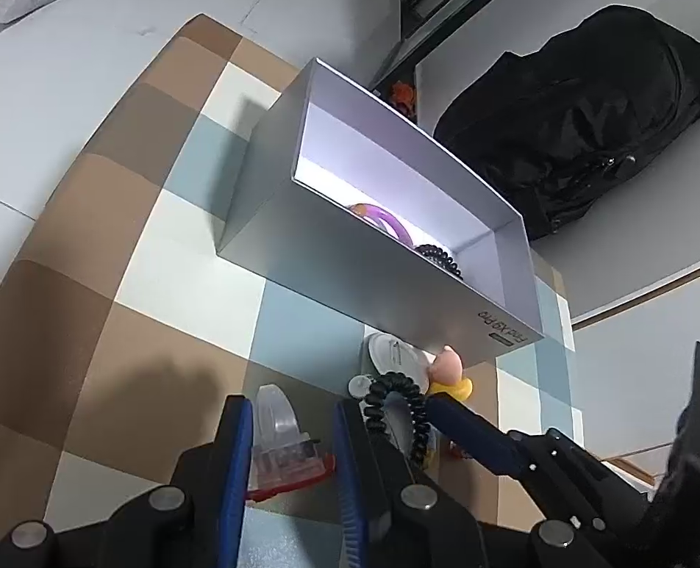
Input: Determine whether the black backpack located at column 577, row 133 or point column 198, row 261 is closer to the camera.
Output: That's point column 198, row 261.
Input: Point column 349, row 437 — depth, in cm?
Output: I'd say 9.9 centimeters.
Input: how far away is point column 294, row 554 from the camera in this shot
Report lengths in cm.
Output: Approximately 16.6 centimeters.
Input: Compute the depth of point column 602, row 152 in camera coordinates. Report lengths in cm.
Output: Maybe 49.1 centimeters.
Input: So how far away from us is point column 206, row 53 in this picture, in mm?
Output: Maybe 258 millimeters.
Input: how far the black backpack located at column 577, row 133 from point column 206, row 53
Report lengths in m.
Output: About 0.453 meters.
